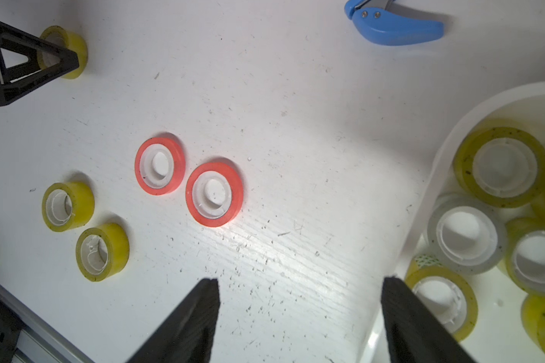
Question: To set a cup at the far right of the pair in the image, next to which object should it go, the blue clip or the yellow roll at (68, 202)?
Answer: the blue clip

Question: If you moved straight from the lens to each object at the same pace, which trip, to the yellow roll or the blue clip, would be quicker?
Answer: the blue clip

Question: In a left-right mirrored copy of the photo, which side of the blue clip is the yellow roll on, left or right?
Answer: right

